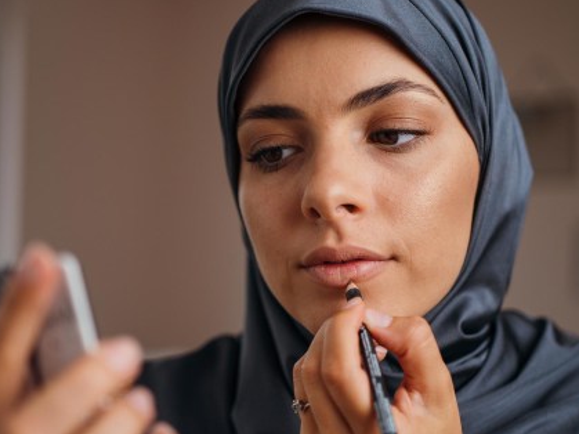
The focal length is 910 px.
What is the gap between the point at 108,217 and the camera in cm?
466

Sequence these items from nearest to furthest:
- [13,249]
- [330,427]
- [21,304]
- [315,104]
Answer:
[21,304] < [330,427] < [315,104] < [13,249]

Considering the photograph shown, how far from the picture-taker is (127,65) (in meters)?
4.70

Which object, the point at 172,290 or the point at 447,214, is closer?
the point at 447,214

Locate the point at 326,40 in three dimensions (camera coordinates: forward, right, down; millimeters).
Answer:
(853, 35, -165)

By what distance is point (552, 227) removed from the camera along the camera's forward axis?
3854 millimetres

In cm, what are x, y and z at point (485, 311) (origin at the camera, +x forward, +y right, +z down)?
(96, 20, 10)

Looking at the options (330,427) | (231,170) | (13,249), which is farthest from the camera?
(13,249)

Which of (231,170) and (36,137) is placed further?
(36,137)

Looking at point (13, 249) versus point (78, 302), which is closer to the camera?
point (78, 302)

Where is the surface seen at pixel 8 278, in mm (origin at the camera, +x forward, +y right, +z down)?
(535, -168, 37)

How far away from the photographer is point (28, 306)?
19.2 inches

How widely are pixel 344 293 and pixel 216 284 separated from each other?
153 inches

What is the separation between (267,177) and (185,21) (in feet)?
13.4

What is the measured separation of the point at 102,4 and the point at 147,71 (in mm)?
425

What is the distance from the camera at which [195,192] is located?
15.7ft

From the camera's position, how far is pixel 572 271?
12.5 ft

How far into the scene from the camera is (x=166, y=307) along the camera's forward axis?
4945mm

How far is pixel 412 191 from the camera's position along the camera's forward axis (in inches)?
33.0

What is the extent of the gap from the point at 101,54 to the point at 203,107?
586mm

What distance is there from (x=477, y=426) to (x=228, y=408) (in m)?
0.27

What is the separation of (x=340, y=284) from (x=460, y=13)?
35 cm

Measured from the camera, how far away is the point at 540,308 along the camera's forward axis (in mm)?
3820
